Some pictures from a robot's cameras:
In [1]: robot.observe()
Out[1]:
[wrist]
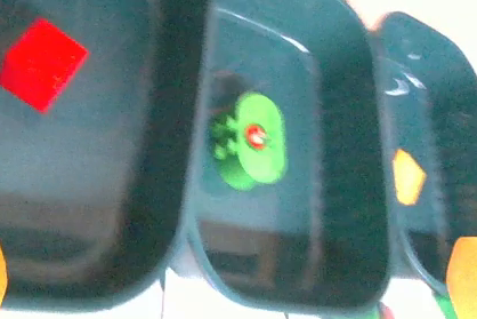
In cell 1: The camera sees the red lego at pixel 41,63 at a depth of 9.4 in.
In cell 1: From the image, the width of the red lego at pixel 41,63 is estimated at 1.4 in.
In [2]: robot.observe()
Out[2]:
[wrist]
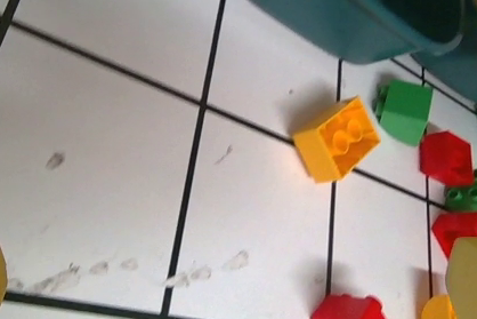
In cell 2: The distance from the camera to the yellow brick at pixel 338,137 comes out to 10.0 in.
